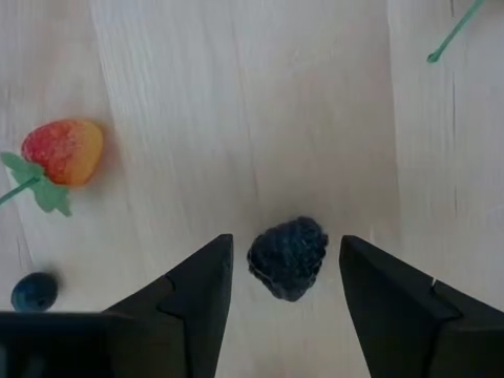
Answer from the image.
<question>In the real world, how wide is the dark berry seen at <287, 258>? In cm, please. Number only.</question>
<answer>2.6</answer>
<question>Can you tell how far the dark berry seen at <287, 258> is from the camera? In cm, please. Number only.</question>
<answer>10.6</answer>
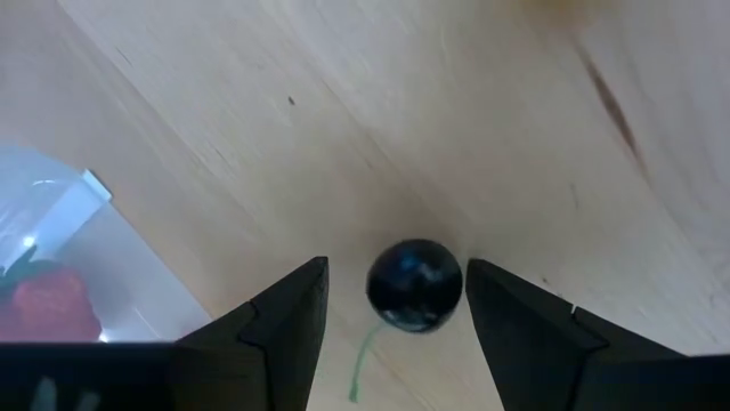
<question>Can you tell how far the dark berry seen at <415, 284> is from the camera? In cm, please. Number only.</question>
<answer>8.9</answer>
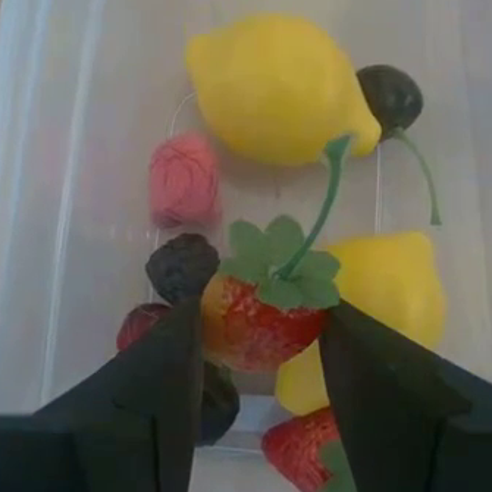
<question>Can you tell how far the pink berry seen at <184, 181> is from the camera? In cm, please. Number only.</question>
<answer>14.5</answer>
